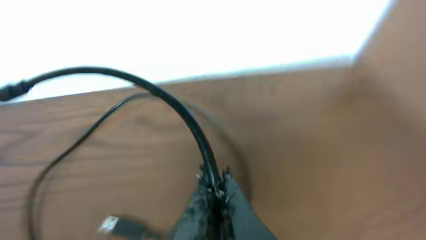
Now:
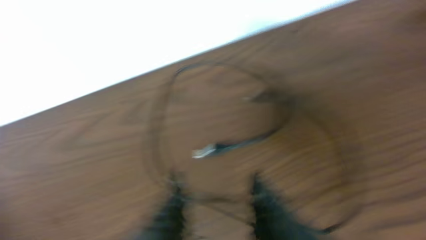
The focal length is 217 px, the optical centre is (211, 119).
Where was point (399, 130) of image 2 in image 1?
[329, 218]
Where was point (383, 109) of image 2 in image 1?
[313, 191]
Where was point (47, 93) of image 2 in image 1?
out of view
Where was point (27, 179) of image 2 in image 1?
out of view
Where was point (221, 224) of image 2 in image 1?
out of view
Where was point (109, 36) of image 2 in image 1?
out of view
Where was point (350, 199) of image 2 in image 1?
out of view
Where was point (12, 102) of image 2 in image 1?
out of view
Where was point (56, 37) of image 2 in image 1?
out of view
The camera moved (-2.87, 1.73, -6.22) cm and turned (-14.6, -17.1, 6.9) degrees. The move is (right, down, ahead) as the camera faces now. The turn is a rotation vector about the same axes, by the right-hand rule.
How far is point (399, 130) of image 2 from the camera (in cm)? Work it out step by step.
Match in image 1: (329, 218)
Lens distortion: small
Without the rotation = (329, 218) rotated by (14.6, 17.1, -6.9) degrees = (428, 152)
Shift in x = 428 - 399 = 29 px
Pixels from centre = 428 - 211 = 217 px
Depth = (focal length × move right - pixels from centre × move ahead) / shift = (217 × (-2.87) - 217 × (-6.22)) / 29 = (-622.79 - (-1349.74)) / 29 = 726.95 / 29 = 25.1 cm
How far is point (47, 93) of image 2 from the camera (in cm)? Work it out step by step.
Match in image 1: out of view, so can't triangulate
Depth ≈ 43.6 cm
